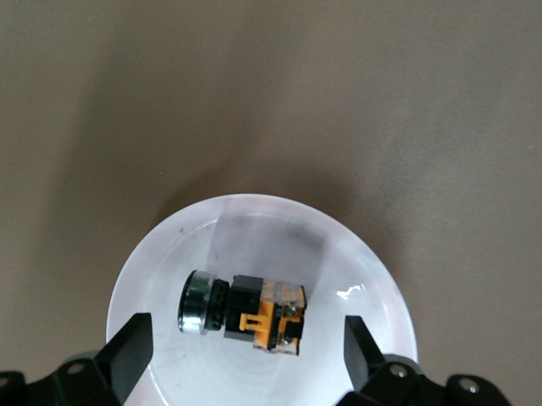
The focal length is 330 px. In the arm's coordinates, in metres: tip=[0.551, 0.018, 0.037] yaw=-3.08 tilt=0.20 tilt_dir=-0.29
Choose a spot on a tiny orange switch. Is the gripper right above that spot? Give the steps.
Tiny orange switch: at (254, 314)
Where the gripper would land: (255, 317)
Offset right in the image: about -0.001 m
Offset up in the image: about 0.001 m
Image right, in the arm's axes = (cos(yaw), sin(yaw)) = (cos(-3.08), sin(-3.08)) = (-0.998, -0.062)
Image up, in the arm's axes = (-sin(yaw), cos(yaw)) = (0.062, -0.998)
Move = offset right * image right + offset up * image up = -0.001 * (-0.998, -0.062) + 0.001 * (0.062, -0.998) = (0.001, -0.001) m
New position = tip + move = (0.551, 0.018) + (0.001, -0.001) = (0.552, 0.017) m
Distance to move = sqrt(0.001^2 + (-0.001)^2) = 0.001 m
Lined up (within 0.02 m)? 0.001 < 0.02, so yes
